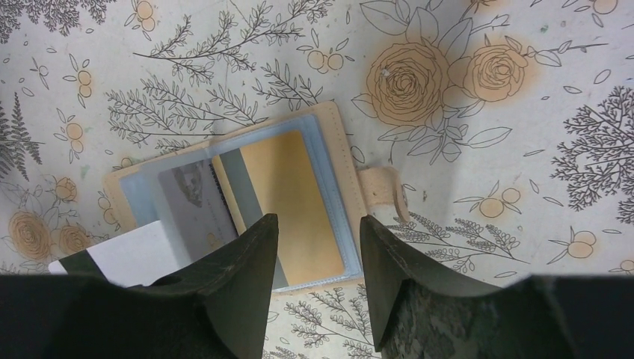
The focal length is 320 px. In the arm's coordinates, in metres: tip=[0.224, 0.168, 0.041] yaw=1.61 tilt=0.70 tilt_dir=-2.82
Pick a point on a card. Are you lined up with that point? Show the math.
Card: at (127, 250)
Where the gripper would land, going straight down: (332, 204)
Offset right in the image: about -0.076 m
Offset up in the image: about -0.008 m
Image right, in the arm's axes = (cos(yaw), sin(yaw)) = (cos(1.61), sin(1.61)) = (-0.039, 0.999)
Image up, in the arm's axes = (-sin(yaw), cos(yaw)) = (-0.999, -0.039)
Move = offset right * image right + offset up * image up = -0.076 * (-0.039, 0.999) + (-0.008) * (-0.999, -0.039) = (0.011, -0.076) m
Target = tip + move = (0.224, 0.168) + (0.011, -0.076) = (0.235, 0.092) m
Length of the move = sqrt(0.011^2 + (-0.076)^2) = 0.077 m
Lined up (within 0.02 m)? 0.077 >= 0.02, so no
